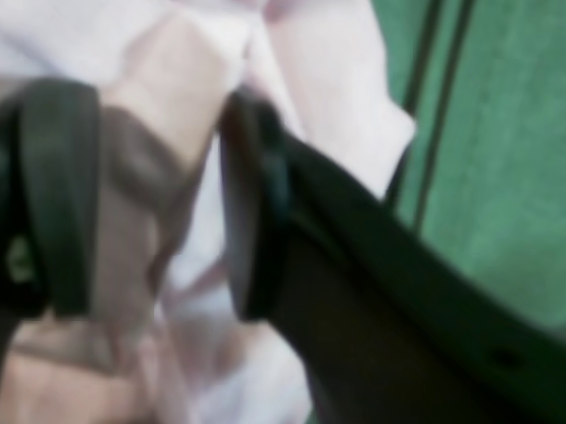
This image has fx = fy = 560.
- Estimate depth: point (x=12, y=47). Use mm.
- roughly 95 mm
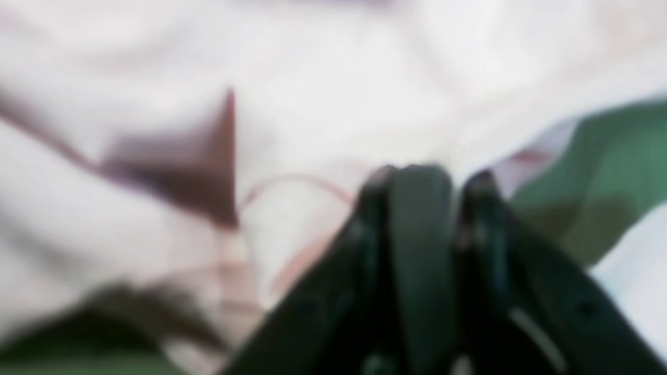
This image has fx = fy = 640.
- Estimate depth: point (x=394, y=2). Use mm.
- roughly 223 mm
